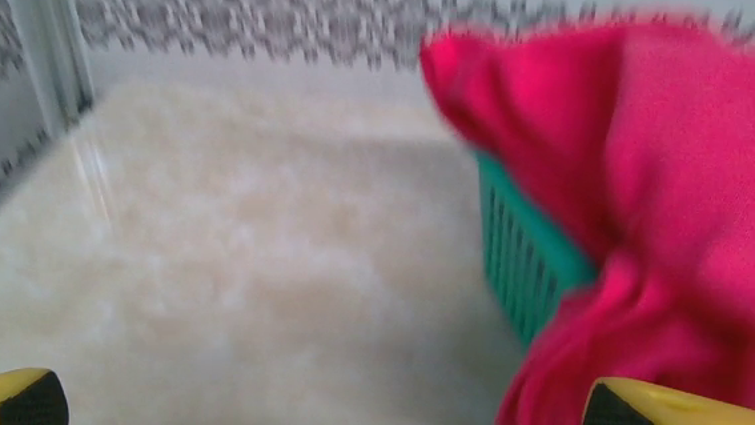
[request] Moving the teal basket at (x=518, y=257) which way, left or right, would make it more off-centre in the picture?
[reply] Right.
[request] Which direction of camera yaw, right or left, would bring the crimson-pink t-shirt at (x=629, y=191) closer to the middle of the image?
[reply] Right.
